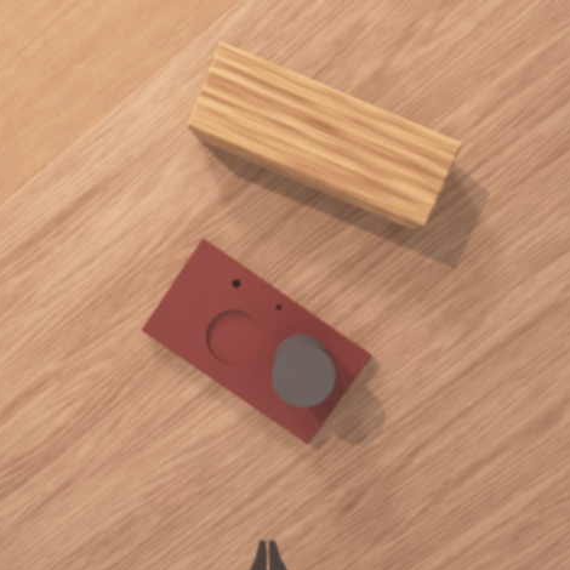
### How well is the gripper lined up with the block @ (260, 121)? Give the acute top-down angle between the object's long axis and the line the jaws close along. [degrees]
24 degrees.

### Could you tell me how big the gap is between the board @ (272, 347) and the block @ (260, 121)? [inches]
2.3 inches.

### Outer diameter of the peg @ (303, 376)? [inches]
1.4 inches.

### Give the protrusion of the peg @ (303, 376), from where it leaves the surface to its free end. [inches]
1.5 inches.

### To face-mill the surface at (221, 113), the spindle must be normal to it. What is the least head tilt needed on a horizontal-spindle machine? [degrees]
90 degrees.

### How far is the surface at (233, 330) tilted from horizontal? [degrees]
0 degrees.

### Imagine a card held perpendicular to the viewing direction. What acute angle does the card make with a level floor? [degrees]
4 degrees.

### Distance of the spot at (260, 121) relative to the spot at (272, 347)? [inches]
5.5 inches.

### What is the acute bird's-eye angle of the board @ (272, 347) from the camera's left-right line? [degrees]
35 degrees.

